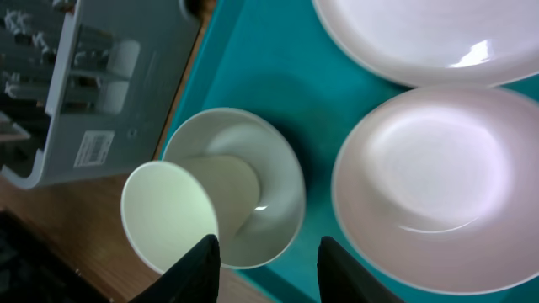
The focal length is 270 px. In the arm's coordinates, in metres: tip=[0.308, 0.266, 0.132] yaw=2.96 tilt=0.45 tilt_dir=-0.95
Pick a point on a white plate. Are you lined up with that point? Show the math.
White plate: pixel (427, 42)
Going straight down, the gripper lands at: (322, 174)
Error right in the image ≈ 0.068 m
Error up in the image ≈ 0.097 m
Image right, in the arm's axes = (cos(yaw), sin(yaw)) = (cos(2.96), sin(2.96)) = (-0.984, 0.181)
Image up, in the arm's axes = (-sin(yaw), cos(yaw)) = (-0.181, -0.984)
Move = error right * image right + error up * image up = 0.068 * (-0.984, 0.181) + 0.097 * (-0.181, -0.984) = (-0.084, -0.083) m
Goal = tip + move = (0.308, 0.266) + (-0.084, -0.083) = (0.224, 0.183) m
Length of the move = sqrt((-0.084)^2 + (-0.083)^2) = 0.118 m
Lined up (within 0.02 m)? 0.118 >= 0.02, so no
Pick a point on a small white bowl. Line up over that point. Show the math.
Small white bowl: pixel (229, 131)
Going straight down, the gripper lands at: (322, 174)
Error right in the image ≈ -0.078 m
Error up in the image ≈ 0.033 m
Image right, in the arm's axes = (cos(yaw), sin(yaw)) = (cos(2.96), sin(2.96)) = (-0.984, 0.181)
Image up, in the arm's axes = (-sin(yaw), cos(yaw)) = (-0.181, -0.984)
Move = error right * image right + error up * image up = -0.078 * (-0.984, 0.181) + 0.033 * (-0.181, -0.984) = (0.071, -0.047) m
Goal = tip + move = (0.308, 0.266) + (0.071, -0.047) = (0.379, 0.219) m
Length of the move = sqrt(0.071^2 + (-0.047)^2) = 0.085 m
Already lined up (within 0.02 m)? 0.085 >= 0.02, so no
